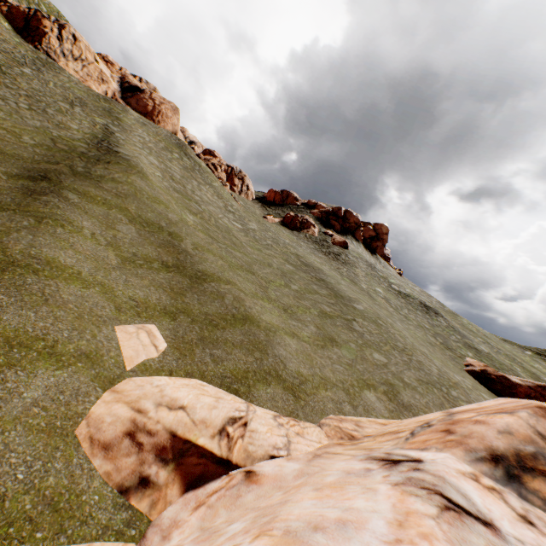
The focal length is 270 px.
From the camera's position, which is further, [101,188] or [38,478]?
[101,188]

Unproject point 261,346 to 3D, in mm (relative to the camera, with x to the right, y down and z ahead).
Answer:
(-478, 3060, 11320)

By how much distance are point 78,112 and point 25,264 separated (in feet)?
83.4

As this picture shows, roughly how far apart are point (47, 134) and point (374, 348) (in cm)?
2576

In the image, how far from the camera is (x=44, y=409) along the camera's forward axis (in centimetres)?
545

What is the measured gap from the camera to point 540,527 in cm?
352

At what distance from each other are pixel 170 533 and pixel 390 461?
421 cm

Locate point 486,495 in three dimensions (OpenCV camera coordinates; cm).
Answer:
(307, 320, 393)

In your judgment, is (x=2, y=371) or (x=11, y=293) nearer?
(x=2, y=371)

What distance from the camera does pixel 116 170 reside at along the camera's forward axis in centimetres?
1756

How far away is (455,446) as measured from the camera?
17.4ft

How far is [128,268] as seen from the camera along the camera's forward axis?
447 inches

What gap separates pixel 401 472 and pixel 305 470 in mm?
1977

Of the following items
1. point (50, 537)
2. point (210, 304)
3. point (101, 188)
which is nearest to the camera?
point (50, 537)

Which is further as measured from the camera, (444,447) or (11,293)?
(11,293)

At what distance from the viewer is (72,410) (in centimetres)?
576

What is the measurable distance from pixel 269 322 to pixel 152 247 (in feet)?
22.7

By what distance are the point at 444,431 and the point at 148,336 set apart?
8466 mm

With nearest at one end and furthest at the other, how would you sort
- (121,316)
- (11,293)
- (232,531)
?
(232,531) → (11,293) → (121,316)

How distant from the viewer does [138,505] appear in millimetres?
5191

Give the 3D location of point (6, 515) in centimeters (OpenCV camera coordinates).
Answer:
(-402, 366, 412)

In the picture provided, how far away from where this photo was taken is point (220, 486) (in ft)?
18.3

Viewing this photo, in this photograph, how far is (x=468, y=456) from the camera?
5004mm
